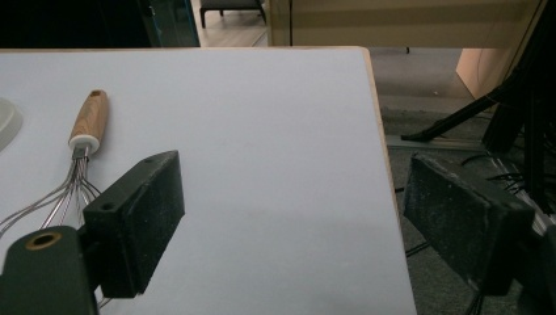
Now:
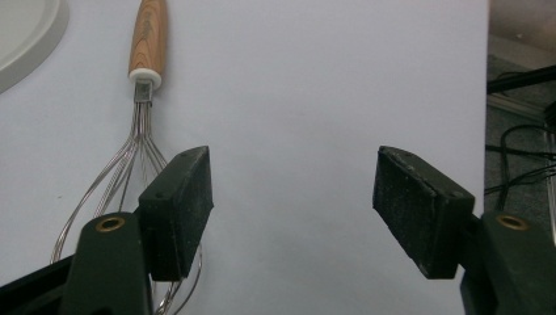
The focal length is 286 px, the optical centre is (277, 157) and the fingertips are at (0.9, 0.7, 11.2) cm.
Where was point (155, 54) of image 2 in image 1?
[93, 125]
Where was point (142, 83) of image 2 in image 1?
[80, 147]
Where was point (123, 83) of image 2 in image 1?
[65, 155]
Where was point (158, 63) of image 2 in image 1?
[95, 131]
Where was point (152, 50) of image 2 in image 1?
[91, 123]
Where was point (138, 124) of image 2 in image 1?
[74, 171]
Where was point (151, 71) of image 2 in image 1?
[88, 136]
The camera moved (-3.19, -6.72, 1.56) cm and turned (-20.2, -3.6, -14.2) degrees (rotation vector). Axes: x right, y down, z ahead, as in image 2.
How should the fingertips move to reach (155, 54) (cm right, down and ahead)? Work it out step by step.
In image 1: (93, 125)
Lens distortion: small
Without the rotation = (93, 125) rotated by (20.2, 3.6, 14.2) degrees = (122, -31)
Parallax in y = -31 − 54 = -85 px
Pixels from centre = -31 − 157 = -188 px
Depth = (focal length × move down − pixels from centre × move ahead) / parallax = (286 × (-6.72) − (-188) × 1.56) / (-85) = (-1921.92 − (-293.28)) / (-85) = -1628.64 / (-85) = 19.2 cm
Right of the camera = (x − centre x) × depth / focal length = (155 − 277) × 19.2 / 286 = -8.2 cm
Down from the camera = (y − centre y) × depth / focal length = (54 − 157) × 19.2 / 286 = -6.9 cm
Offset = (right, down, depth) − fingertips = (-8.2, -6.9, 19.2) − (0.9, 0.7, 11.2) = (-9.1, -7.6, 8.0) cm
Between the fingers? no
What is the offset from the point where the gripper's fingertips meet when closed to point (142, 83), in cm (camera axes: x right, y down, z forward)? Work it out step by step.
In image 1: (80, 147)
Lens distortion: small
Without the rotation = (80, 147) rotated by (20.2, 3.6, 14.2) degrees = (108, -7)
Parallax in y = -7 − 83 = -90 px
Pixels from centre = -7 − 157 = -164 px
Depth = (focal length × move down − pixels from centre × move ahead) / parallax = (286 × (-6.72) − (-164) × 1.56) / (-90) = (-1921.92 − (-255.84)) / (-90) = -1666.08 / (-90) = 18.5 cm
Right of the camera = (x − centre x) × depth / focal length = (142 − 277) × 18.5 / 286 = -8.7 cm
Down from the camera = (y − centre y) × depth / focal length = (83 − 157) × 18.5 / 286 = -4.8 cm
Offset = (right, down, depth) − fingertips = (-8.7, -4.8, 18.5) − (0.9, 0.7, 11.2) = (-9.6, -5.5, 7.3) cm
Between the fingers? no
